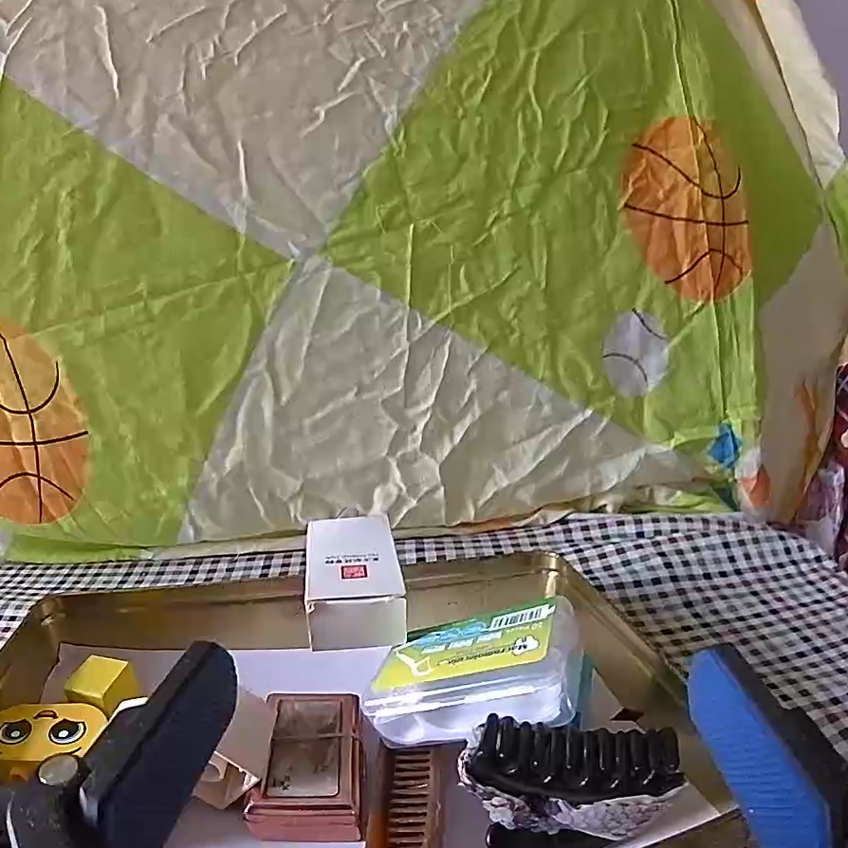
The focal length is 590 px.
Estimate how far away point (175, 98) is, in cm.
29.7
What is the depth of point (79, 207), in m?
0.30
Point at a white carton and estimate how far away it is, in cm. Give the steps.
Location: (356, 589)
Edges: (304, 586), (403, 578)
Size in pixels = sqrt((403 - 304)^2 + (586 - 578)^2) = 99 px
Real size: about 4.1 cm
Distance from the camera = focal length * real size / size in pixels = 590 * 4.1 / 99 = 24.4 cm
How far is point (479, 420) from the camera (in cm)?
42.4
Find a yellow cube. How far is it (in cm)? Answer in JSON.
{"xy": [102, 683], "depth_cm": 21.6}
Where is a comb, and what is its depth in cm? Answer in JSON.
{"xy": [403, 841], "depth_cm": 16.8}
